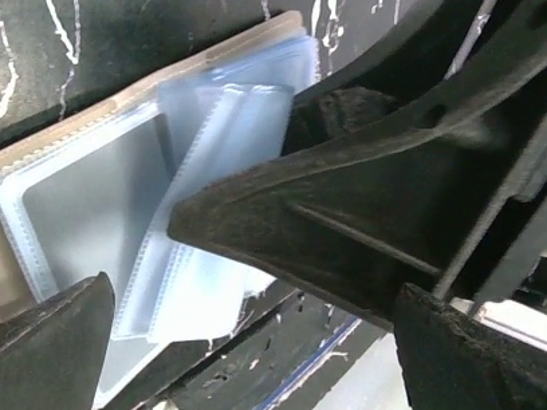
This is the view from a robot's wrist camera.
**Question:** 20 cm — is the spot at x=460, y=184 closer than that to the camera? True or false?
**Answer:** true

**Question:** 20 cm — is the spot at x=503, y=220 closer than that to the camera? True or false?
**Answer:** true

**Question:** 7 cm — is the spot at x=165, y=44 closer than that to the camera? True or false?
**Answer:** false

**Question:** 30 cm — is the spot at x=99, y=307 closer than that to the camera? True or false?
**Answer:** true

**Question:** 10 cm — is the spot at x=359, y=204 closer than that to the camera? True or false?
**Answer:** false

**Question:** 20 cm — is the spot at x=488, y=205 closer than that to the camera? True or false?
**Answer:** true

